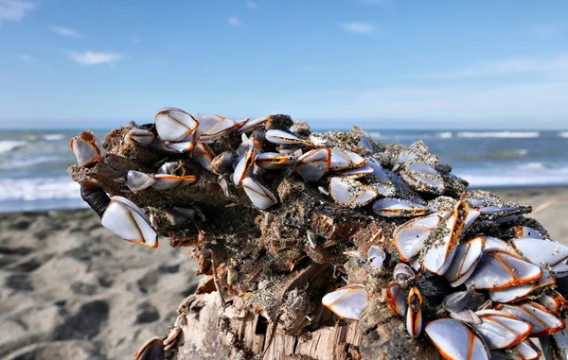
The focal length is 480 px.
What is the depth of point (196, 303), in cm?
23.6
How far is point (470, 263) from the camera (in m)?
0.206
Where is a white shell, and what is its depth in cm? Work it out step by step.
Location: (502, 272)
Edge pixels: (466, 281), (540, 269)
Size in pixels = √((540 - 466)² + (281 - 269)²) = 75 px
True size ≈ 3.2 cm
Distance = focal length × true size / size in pixels = 480 × 3.2 / 75 = 20.5 cm
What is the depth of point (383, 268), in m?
0.210
